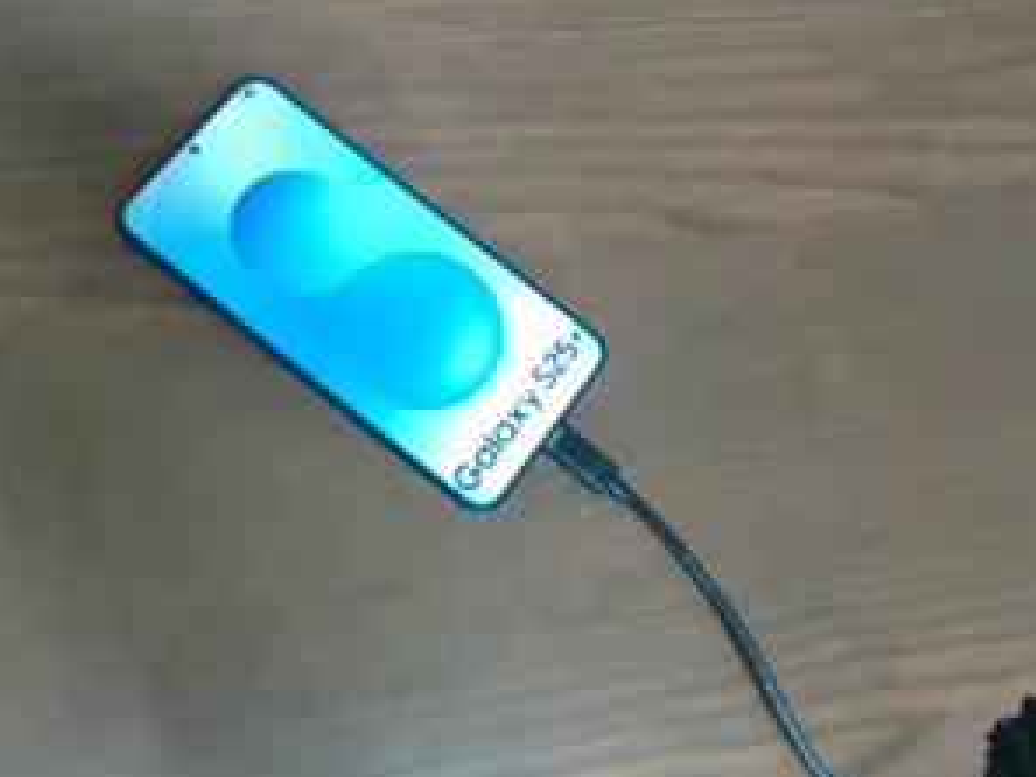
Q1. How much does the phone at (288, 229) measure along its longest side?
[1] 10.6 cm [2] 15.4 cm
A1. 2

